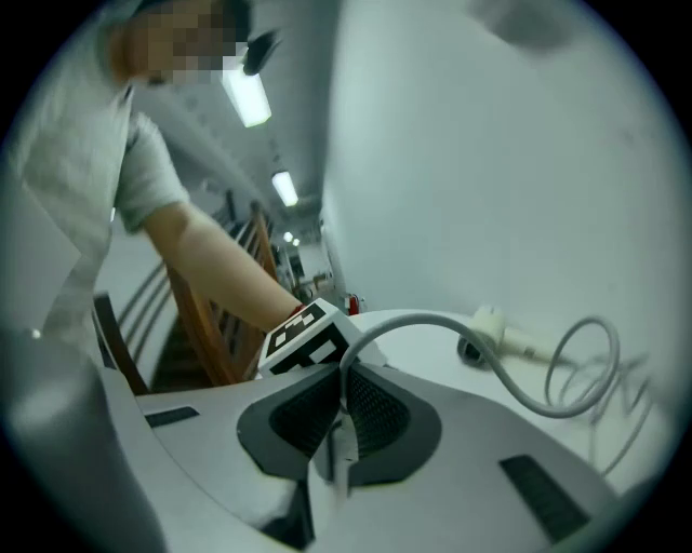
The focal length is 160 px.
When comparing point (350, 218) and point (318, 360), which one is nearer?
point (318, 360)

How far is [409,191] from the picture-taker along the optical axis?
533 mm

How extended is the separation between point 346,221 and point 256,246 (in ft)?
4.73

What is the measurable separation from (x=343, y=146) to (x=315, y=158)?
139.6 cm

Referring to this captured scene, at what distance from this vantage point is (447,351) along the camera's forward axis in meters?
0.28

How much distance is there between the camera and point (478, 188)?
277 mm

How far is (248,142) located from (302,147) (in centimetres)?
69.4

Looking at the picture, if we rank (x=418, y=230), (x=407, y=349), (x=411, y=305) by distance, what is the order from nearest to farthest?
(x=407, y=349) → (x=418, y=230) → (x=411, y=305)

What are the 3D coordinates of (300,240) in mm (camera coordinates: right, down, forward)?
(-1134, -911, 3843)

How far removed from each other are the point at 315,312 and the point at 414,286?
0.66 metres

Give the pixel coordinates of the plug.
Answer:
[336,455]

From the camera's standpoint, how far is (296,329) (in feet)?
0.35

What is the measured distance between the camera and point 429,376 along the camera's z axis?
9.51 inches

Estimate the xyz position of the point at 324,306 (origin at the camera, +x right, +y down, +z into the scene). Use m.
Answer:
(-0.016, 0.021, 0.120)

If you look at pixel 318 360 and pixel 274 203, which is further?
pixel 274 203

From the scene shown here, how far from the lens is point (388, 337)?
0.40 metres

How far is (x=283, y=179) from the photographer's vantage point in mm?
1970

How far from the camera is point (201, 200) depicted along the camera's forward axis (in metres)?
2.54
